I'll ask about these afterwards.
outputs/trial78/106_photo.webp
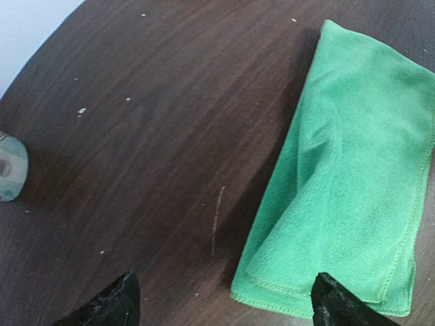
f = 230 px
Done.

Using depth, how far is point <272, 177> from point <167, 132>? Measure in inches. Straight line: 3.8 inches.
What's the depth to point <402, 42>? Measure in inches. Its depth is about 8.2 inches.
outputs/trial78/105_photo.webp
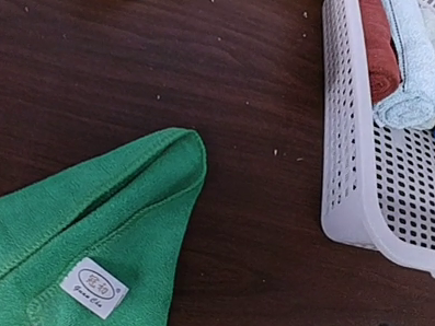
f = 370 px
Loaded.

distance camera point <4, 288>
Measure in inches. Its depth is about 7.2 inches.
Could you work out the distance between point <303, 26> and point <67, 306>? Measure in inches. Just about 13.8 inches.
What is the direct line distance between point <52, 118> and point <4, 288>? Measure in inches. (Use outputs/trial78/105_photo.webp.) Best guess: 5.1 inches.
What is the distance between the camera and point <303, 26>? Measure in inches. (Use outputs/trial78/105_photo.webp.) It's roughly 15.0 inches from the lens.
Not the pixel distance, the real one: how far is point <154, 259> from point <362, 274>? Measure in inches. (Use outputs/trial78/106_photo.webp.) About 6.7 inches apart.
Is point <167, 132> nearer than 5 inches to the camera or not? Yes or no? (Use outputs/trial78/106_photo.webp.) no
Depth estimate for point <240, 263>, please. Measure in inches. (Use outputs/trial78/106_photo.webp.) Estimated at 6.3 inches.
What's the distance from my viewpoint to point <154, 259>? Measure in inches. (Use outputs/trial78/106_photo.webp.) About 6.8 inches.
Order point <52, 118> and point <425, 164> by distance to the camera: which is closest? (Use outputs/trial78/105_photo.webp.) Point <52, 118>, I think.
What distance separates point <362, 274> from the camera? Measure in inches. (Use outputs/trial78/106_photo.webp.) Roughly 5.8 inches from the viewpoint.
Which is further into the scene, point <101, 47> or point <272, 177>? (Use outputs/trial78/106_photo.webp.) Point <101, 47>.
